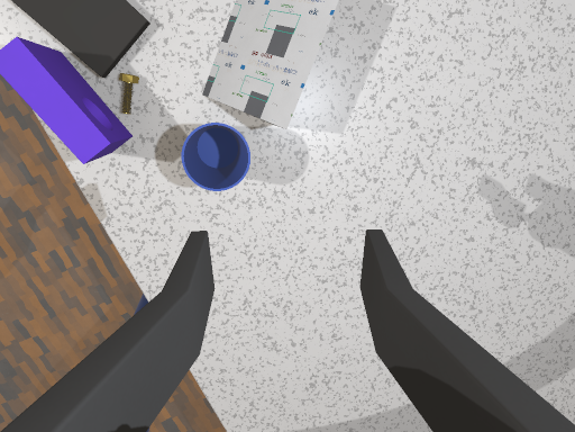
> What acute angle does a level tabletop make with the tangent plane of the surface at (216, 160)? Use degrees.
About 1°.
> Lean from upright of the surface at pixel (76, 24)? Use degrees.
About 90°.
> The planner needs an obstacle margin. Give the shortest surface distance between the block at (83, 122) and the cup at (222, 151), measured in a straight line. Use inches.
About 2.7 inches.
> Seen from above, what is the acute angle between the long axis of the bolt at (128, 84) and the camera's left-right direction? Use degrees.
About 80°.
